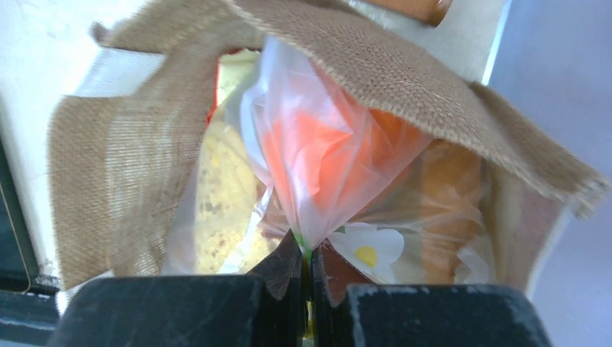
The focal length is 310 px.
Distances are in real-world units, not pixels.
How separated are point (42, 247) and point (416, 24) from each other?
586mm

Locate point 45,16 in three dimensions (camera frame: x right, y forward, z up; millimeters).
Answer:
(-294, 343, 178)

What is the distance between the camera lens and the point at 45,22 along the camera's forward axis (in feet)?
1.131

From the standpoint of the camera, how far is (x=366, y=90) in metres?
0.113

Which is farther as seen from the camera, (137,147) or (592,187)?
(137,147)

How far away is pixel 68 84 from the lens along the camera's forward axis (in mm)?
368

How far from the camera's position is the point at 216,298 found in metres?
0.033

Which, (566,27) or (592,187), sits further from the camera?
(566,27)

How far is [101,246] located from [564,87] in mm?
361

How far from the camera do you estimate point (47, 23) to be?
345 millimetres

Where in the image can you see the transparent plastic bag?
[317,144]

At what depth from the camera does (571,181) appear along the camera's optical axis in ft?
0.431

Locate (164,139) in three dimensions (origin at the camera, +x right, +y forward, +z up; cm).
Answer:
(-9.7, 20.7, 2.5)

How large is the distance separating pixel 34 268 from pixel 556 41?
2.345 ft

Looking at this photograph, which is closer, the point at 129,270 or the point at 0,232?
the point at 129,270

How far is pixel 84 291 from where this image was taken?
34mm

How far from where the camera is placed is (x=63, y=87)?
0.370m

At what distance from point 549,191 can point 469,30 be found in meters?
0.242
